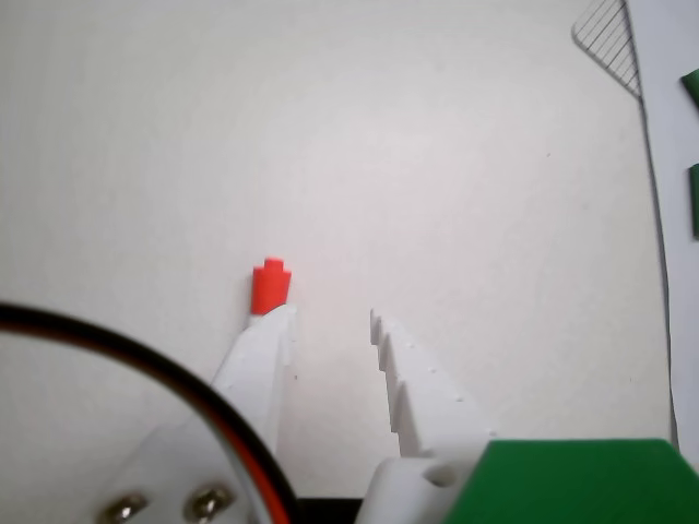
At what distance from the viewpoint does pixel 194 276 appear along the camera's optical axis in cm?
20.9

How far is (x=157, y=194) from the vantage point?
0.698 feet

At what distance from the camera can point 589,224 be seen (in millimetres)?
232

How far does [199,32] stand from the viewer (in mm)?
229

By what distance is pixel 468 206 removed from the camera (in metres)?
0.227

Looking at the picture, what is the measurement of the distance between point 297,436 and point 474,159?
190 mm

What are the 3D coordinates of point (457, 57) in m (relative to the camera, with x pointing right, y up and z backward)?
(0.069, 0.132, -0.240)

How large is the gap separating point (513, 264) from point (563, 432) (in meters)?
0.100

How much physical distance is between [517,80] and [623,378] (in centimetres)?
19.3

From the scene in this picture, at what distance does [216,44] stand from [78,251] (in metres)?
0.144

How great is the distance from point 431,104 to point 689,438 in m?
0.257

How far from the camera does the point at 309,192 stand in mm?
220

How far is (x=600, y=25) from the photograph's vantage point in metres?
0.252

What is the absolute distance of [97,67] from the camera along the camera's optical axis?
22.1cm

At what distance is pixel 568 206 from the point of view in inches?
9.16

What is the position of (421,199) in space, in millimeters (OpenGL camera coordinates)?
(44, 40, -225)

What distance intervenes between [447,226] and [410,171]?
40 millimetres

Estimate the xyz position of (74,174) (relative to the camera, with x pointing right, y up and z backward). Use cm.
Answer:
(-15.2, 5.2, -21.1)
